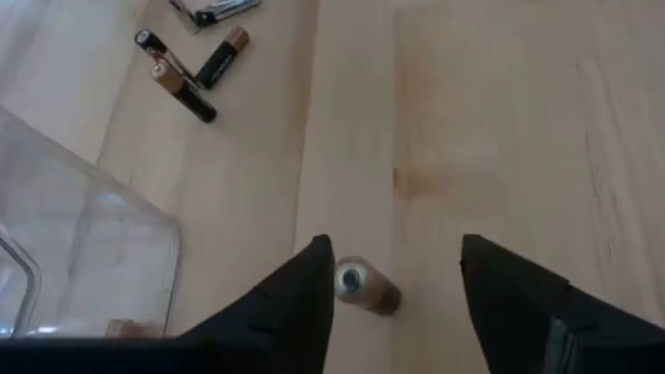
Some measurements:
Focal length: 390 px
| camera range to the dark copper-ended battery near 363,286 | 11.3 cm. |
| pixel 6,74 / the dark copper-ended battery near 363,286 distance | 35.6 cm. |
| pixel 537,57 distance from viewpoint | 17.6 cm. |
| pixel 65,173 → pixel 0,287 length | 7.3 cm. |
